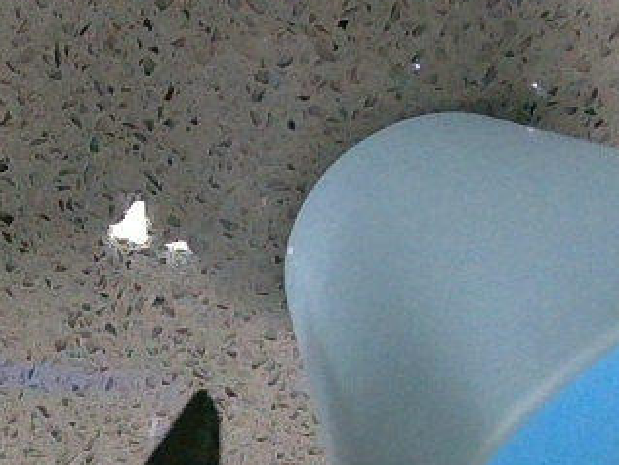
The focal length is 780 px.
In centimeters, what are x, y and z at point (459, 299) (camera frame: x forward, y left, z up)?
(8.7, -1.6, -0.7)

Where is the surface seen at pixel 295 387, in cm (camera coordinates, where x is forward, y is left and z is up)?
(16.5, 0.3, -3.3)

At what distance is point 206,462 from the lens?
0.271ft

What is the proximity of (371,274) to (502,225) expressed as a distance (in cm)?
2.0

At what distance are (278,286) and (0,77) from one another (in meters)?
0.07

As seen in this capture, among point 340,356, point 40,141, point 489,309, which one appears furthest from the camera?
point 40,141

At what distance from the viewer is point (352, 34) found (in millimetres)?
144

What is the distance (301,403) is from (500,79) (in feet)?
0.25

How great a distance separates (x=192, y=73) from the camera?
0.448ft

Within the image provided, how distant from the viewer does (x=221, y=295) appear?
15.2cm

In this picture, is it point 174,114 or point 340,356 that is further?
point 174,114

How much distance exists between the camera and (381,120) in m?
0.15

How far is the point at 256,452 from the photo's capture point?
0.545 ft

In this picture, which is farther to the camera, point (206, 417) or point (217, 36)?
point (217, 36)

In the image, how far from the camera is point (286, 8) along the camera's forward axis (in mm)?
139

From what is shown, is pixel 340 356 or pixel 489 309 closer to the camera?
pixel 489 309

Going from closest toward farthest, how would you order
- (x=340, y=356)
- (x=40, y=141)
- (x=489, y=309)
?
1. (x=489, y=309)
2. (x=340, y=356)
3. (x=40, y=141)

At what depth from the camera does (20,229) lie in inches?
5.29

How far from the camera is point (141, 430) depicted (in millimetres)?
155

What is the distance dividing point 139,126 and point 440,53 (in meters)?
0.06

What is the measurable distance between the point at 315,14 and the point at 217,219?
0.04 m

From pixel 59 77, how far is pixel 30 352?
0.170 feet

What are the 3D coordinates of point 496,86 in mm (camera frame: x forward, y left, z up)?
(157, -36, 28)
